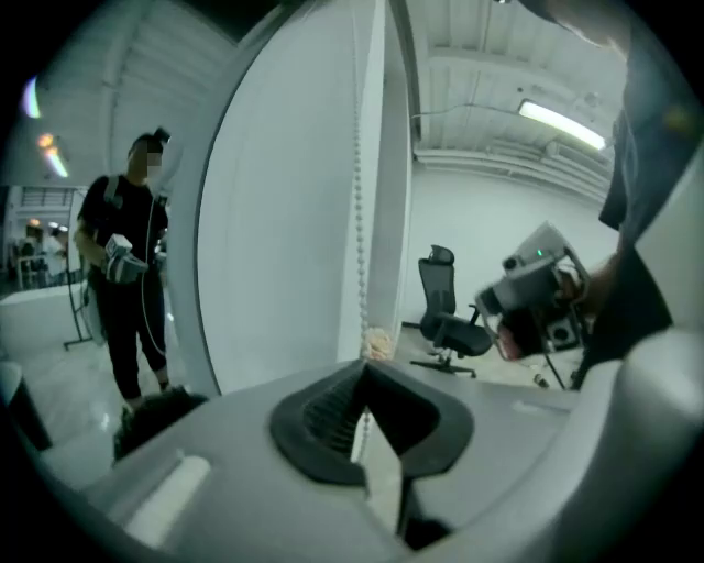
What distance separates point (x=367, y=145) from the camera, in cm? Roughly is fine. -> 16
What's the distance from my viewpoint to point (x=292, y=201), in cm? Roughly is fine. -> 16
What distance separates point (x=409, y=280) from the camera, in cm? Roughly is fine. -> 234
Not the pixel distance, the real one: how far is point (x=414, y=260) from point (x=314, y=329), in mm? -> 2302
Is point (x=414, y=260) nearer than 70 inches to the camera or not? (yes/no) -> No.
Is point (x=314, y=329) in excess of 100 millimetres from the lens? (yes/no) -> Yes.
